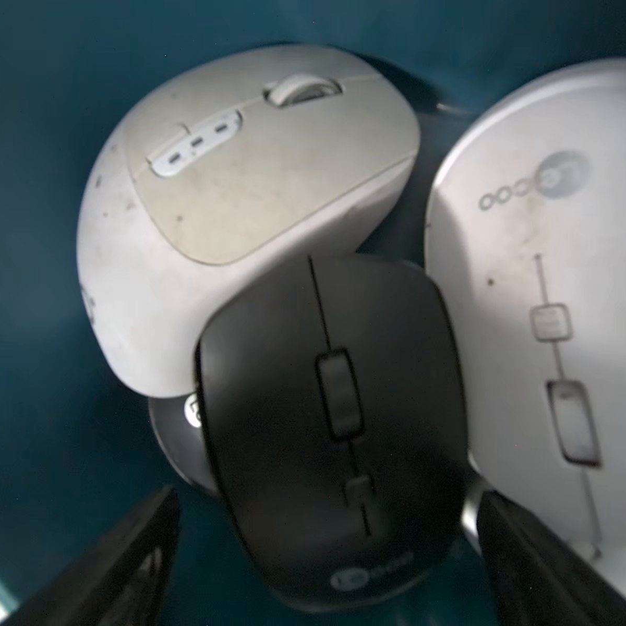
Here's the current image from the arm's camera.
The hand-frame displacement from the fingertips to the cream mouse located at (237, 206) is 2.1 cm left, 7.2 cm up and 1.4 cm forward.
The horizontal offset in the image from the tool tip to the white mouse located at (604, 325) is 5.2 cm right.
The camera is separated from the white mouse located at (604, 325) by 6.8 cm.
